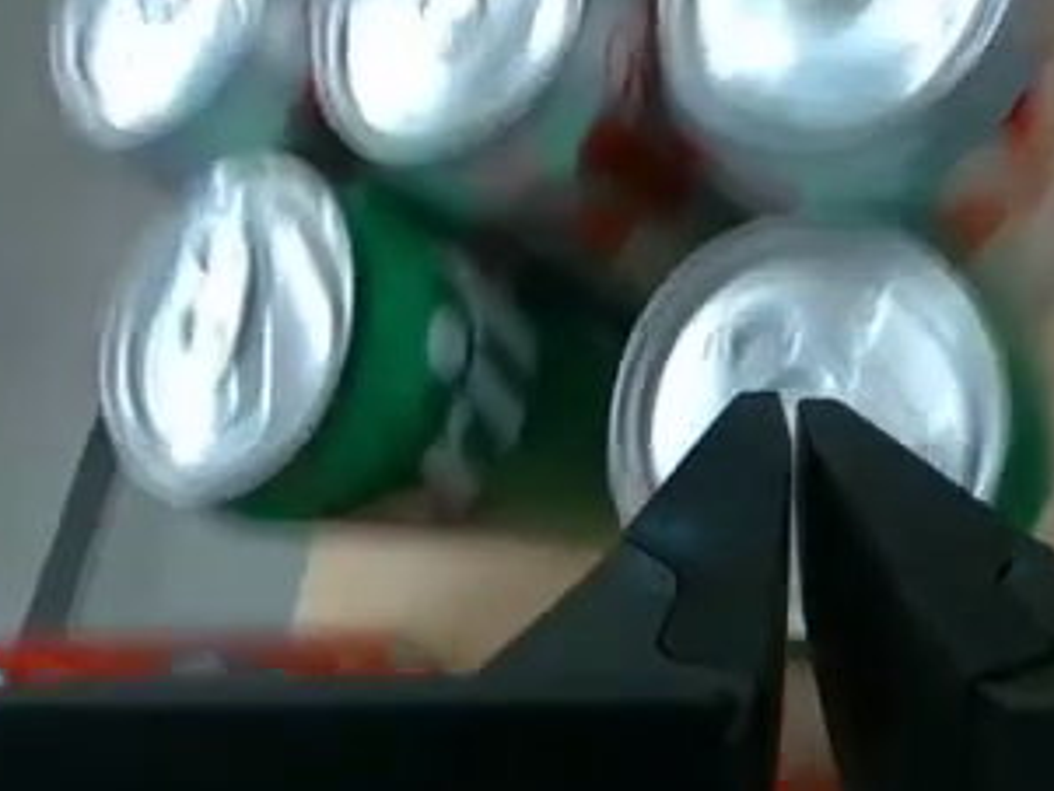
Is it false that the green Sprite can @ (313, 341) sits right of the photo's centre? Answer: yes
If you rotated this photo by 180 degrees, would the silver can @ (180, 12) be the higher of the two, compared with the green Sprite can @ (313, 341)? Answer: no
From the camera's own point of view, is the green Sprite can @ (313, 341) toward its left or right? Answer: left
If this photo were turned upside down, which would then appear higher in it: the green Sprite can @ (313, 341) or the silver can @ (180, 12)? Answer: the green Sprite can
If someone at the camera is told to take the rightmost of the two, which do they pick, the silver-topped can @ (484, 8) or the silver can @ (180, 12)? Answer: the silver-topped can
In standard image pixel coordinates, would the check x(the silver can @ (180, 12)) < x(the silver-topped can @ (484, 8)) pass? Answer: yes
